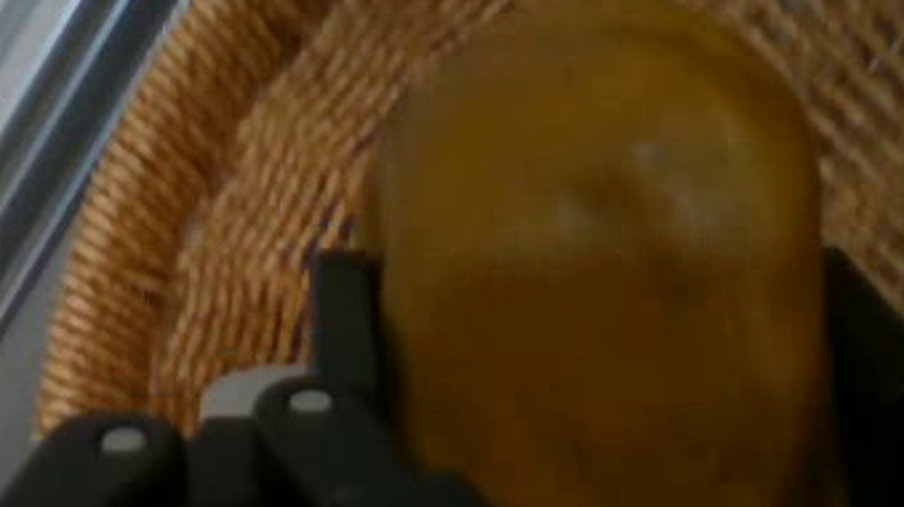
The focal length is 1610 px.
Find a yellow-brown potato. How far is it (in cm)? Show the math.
Position in the image: (590, 209)
Opposite edges: (385, 320), (820, 278)
Apparent size = √((820 - 385)² + (320 - 278)²) = 437 px
True size ≈ 4.4 cm
Distance from the camera = focal length × true size / apparent size = 1610 × 4.4 / 437 = 16.2 cm
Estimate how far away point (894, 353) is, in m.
0.155
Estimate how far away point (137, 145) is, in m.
0.257
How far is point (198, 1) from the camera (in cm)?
25.8
